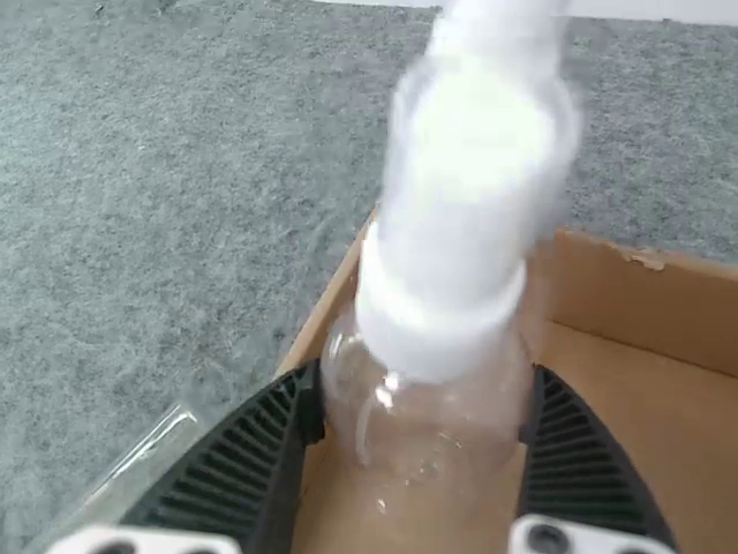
Question: Could you estimate how much farther the surface at (112, 109) is from the camera than the surface at (254, 470)?
Answer: About 232 millimetres further away.

Question: Seen from the camera, which is farther off, the surface at (241, 249) or the surface at (429, 465)?
Answer: The surface at (241, 249) sits farther back.

Question: How far does the camera sit from the surface at (362, 219)?
Answer: The depth is 243 millimetres.

